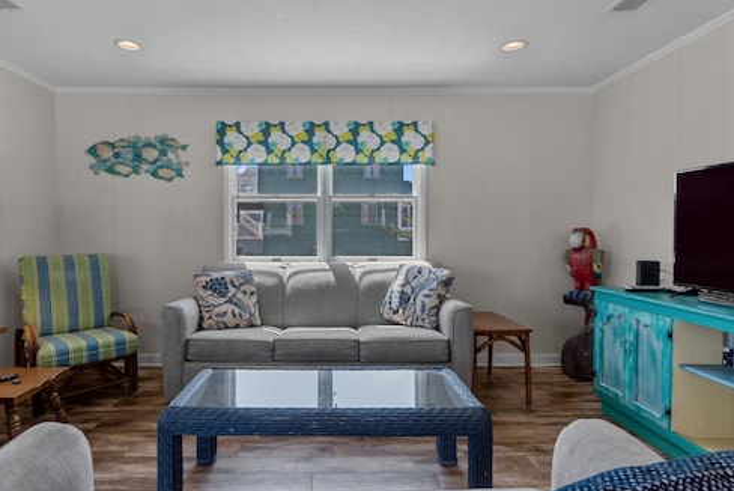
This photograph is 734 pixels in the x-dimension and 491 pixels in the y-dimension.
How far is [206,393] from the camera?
90.8 inches

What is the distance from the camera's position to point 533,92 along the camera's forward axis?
4.66 meters

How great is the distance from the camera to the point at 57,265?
3729 millimetres

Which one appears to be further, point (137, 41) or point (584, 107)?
point (584, 107)

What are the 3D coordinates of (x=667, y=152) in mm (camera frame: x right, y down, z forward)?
(2039, -635, 3729)

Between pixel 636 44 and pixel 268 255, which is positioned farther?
pixel 268 255

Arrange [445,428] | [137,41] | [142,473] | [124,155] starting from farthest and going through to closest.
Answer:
[124,155] > [137,41] > [142,473] > [445,428]

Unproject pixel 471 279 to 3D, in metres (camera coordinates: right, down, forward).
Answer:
(0.91, 0.29, 4.67)

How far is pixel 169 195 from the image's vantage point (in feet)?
14.6

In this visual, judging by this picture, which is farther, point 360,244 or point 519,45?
point 360,244

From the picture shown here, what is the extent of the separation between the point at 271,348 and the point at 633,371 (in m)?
2.22

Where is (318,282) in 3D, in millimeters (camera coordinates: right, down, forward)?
(-396, 293, 4147)

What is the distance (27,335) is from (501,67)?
3.86m

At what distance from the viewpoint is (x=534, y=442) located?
3019 mm

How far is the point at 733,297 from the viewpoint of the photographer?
271cm

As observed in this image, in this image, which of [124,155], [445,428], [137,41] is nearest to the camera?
[445,428]

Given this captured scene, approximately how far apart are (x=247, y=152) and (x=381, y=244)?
142cm

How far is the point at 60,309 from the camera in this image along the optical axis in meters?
3.65

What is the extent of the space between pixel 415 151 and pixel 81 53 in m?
2.70

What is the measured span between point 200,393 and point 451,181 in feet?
9.99

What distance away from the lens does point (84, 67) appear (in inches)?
149

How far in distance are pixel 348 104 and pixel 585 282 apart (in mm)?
2465

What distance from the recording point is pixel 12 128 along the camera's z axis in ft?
12.3
